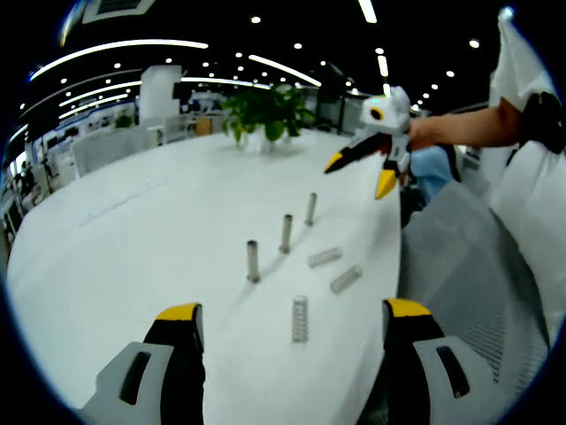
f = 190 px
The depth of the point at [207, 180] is 46.2 cm.
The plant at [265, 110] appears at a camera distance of 61.4 cm.
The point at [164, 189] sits 39.9 cm from the camera.
